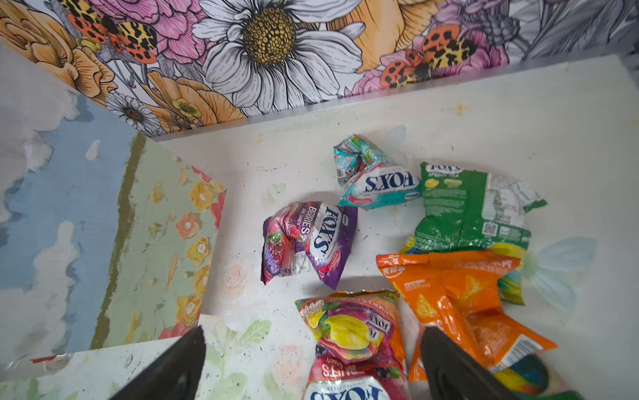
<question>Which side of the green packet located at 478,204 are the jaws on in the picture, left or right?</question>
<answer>left</answer>
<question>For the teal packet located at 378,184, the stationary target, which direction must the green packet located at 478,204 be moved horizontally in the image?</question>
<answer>left</answer>
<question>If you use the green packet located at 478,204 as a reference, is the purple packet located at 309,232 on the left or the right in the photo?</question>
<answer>left</answer>
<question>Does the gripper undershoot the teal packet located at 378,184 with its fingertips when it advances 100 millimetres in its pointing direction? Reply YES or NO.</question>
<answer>YES</answer>
